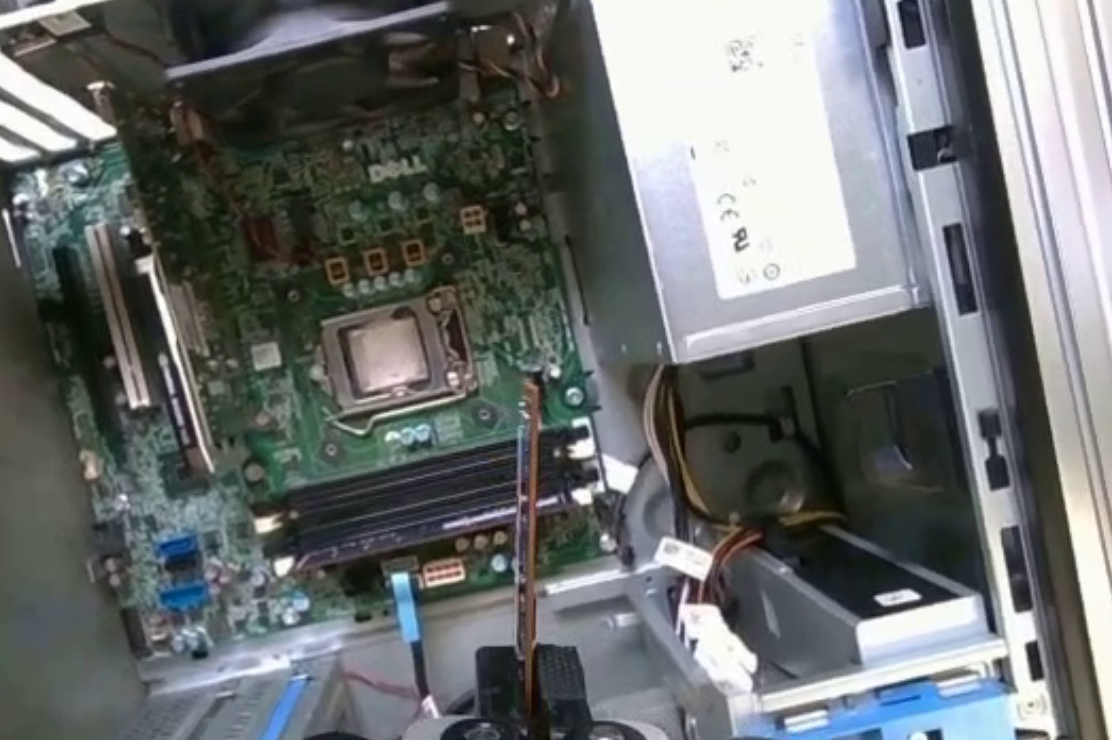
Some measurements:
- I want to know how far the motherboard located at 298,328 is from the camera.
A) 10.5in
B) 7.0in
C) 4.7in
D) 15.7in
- D
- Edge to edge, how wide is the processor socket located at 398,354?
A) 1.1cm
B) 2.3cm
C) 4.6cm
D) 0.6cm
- C
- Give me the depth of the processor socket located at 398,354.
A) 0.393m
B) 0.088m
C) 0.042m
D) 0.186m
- A
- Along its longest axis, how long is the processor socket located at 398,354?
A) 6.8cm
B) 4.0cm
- A
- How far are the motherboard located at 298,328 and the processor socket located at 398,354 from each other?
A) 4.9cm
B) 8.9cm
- A
